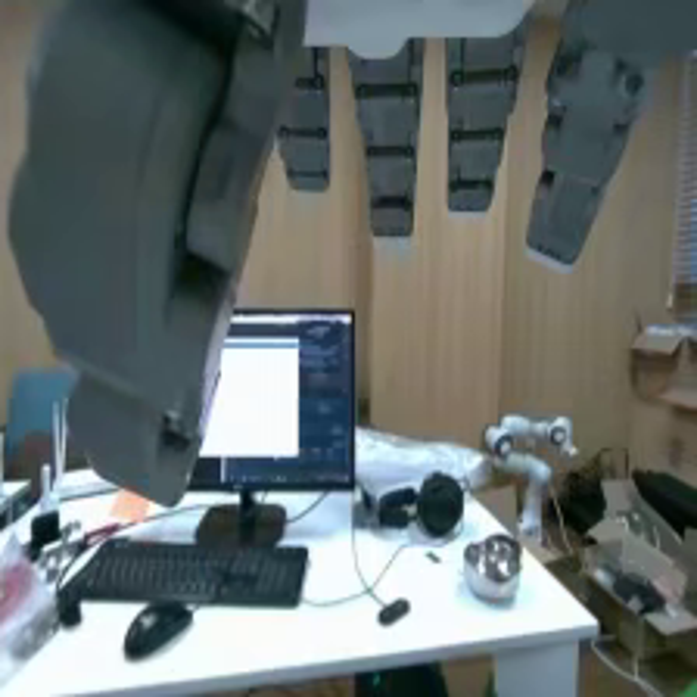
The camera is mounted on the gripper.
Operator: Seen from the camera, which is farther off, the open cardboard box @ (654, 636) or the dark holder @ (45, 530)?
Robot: the open cardboard box
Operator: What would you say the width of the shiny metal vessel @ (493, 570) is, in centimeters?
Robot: 10.4 cm
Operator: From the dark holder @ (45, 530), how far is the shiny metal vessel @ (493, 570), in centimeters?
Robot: 95.9 cm
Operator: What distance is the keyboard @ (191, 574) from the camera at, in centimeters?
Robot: 83.0 cm
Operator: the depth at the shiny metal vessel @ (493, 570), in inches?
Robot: 32.0 in
